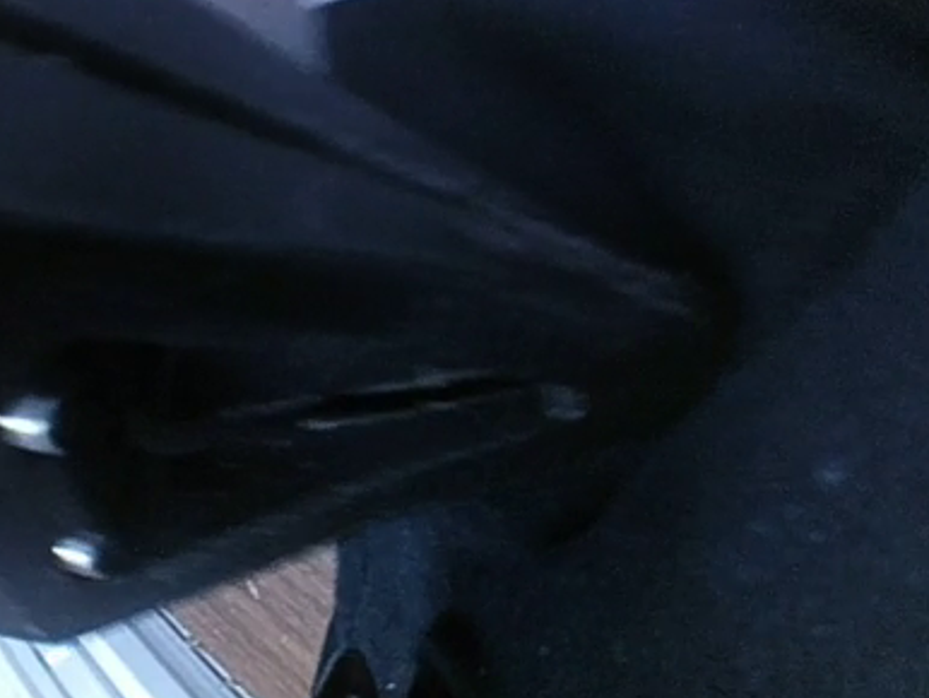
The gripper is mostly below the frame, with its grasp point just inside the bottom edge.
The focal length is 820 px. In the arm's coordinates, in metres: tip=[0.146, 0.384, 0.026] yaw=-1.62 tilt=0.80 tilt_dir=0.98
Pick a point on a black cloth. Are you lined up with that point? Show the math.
Black cloth: at (867, 595)
Going straight down, the gripper lands at: (443, 678)
Offset right in the picture ≈ 0.047 m
Offset up in the picture ≈ 0.015 m
Picture right, in the arm's axes = (cos(yaw), sin(yaw)) = (cos(-1.62), sin(-1.62)) = (-0.049, -0.999)
Picture up, in the arm's axes = (-sin(yaw), cos(yaw)) = (0.999, -0.049)
Move = offset right × picture right + offset up × picture up = 0.047 × (-0.049, -0.999) + 0.015 × (0.999, -0.049) = (0.013, -0.048) m
New position = tip + move = (0.146, 0.384) + (0.013, -0.048) = (0.159, 0.336) m
Distance to move = √(0.013² + (-0.048)²) = 0.050 m
Lined up (within 0.02 m)? 0.050 ≥ 0.02, so no
